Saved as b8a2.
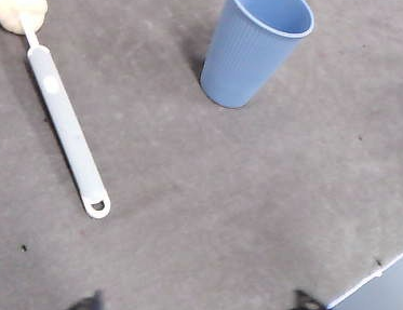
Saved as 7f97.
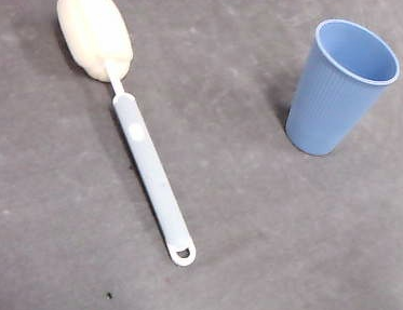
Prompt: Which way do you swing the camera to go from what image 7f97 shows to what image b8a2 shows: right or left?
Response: right

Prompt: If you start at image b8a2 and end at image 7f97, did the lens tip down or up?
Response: up

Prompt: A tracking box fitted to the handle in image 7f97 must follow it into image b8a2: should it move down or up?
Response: up

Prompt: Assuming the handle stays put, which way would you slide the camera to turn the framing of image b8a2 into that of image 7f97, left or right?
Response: left

